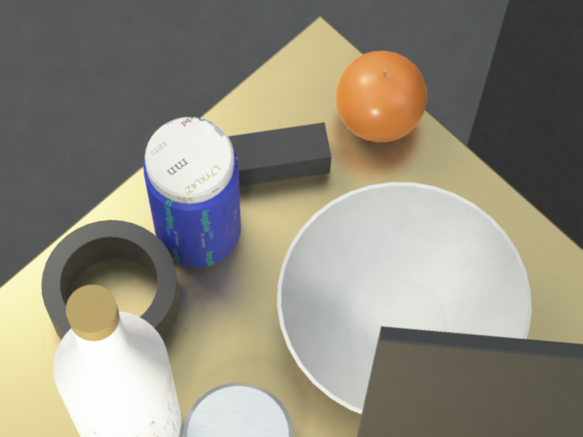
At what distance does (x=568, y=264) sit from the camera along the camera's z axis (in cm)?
119.8

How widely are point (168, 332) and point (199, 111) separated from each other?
3.368 ft

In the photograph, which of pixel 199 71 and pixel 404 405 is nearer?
pixel 404 405

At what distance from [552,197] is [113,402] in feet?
3.87

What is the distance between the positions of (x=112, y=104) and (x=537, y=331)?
3.676 ft

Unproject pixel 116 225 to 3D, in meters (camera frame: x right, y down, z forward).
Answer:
(-0.139, 0.005, 1.154)

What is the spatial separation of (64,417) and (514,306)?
0.36 meters

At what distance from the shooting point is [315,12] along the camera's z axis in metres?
2.23

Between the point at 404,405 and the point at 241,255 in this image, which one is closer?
the point at 404,405

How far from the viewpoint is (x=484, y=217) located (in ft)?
3.75

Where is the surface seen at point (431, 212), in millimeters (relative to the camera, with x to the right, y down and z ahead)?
(112, -5, 1170)

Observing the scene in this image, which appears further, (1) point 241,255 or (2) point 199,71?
(2) point 199,71

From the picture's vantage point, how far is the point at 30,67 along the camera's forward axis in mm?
2184

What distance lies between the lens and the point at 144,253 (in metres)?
1.16

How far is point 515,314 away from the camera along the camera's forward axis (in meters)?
1.13

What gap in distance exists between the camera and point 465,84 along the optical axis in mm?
2183

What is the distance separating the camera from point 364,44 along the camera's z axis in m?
2.21

